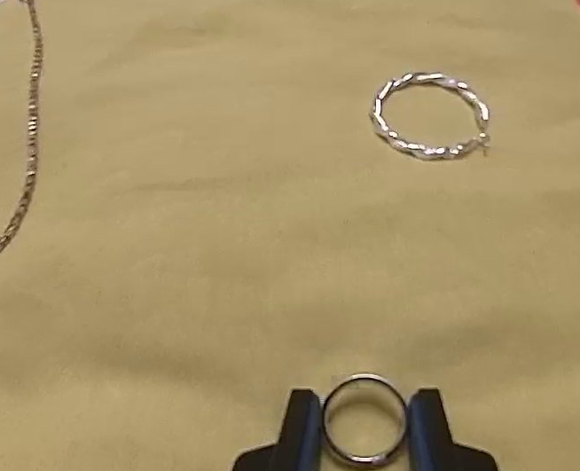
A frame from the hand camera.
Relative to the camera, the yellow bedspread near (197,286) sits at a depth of 0.141 m.
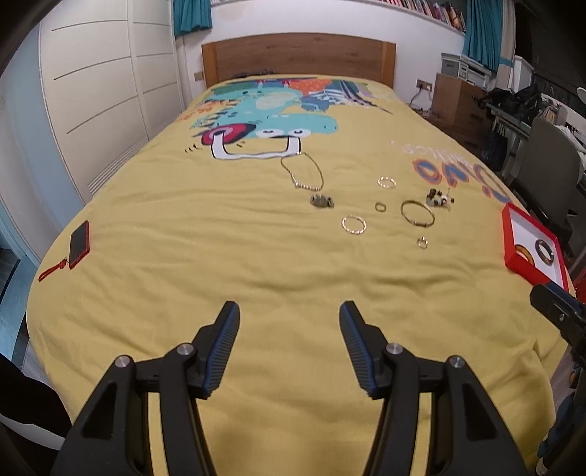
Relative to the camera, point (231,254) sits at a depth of 0.313 m.
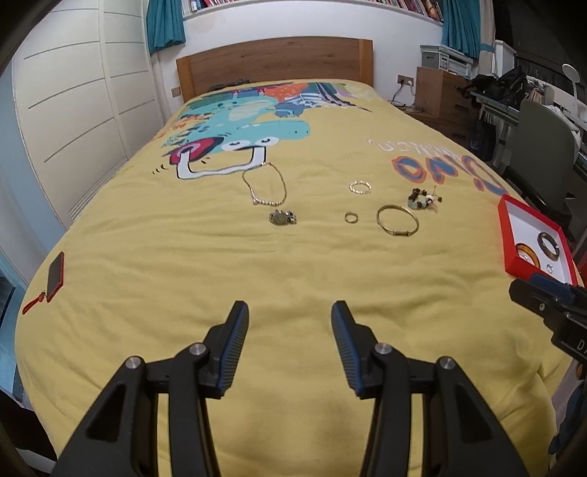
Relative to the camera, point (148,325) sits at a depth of 0.229 m.
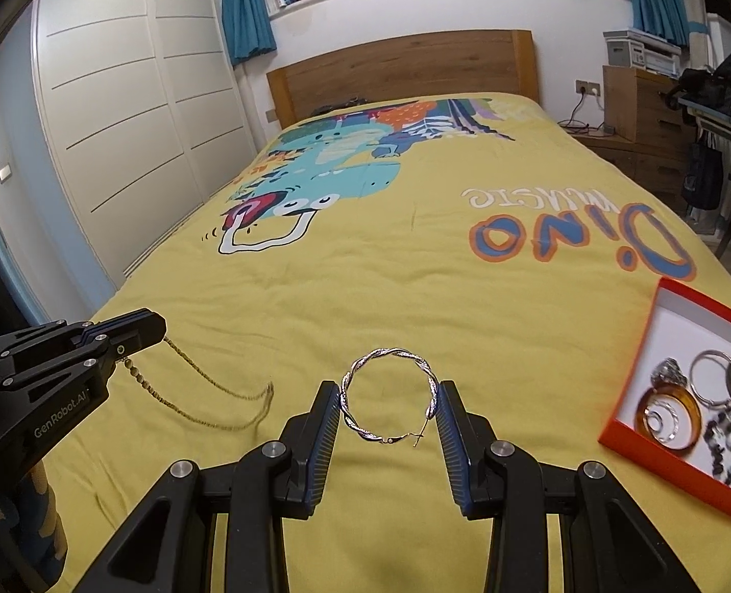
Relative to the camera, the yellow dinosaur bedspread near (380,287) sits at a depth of 0.376 m.
